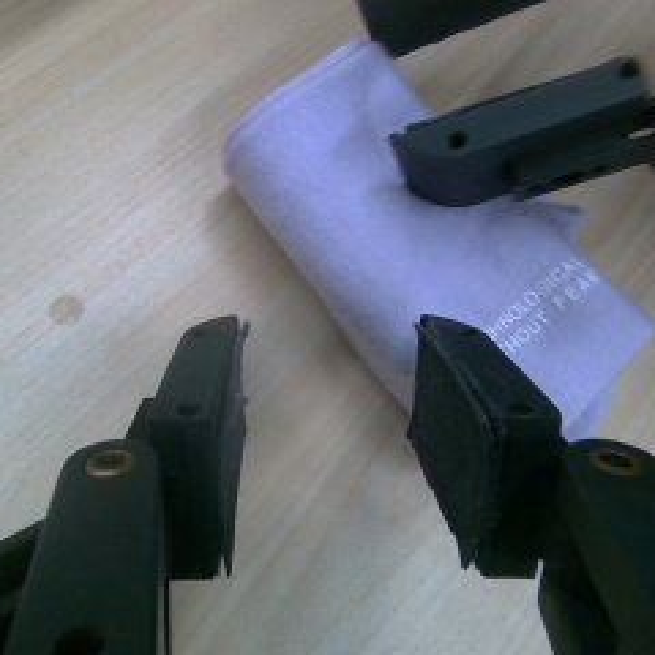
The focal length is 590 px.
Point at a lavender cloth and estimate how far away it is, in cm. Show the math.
Position in the image: (399, 257)
Edges: (348, 331), (510, 201)
Size in pixels = √((510 − 348)² + (331 − 201)²) = 208 px
Real size ≈ 4.3 cm
Distance = focal length × real size ÷ size in pixels = 590 × 4.3 ÷ 208 = 12.2 cm
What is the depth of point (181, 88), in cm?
14.2
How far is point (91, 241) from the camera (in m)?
0.13
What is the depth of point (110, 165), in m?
0.13
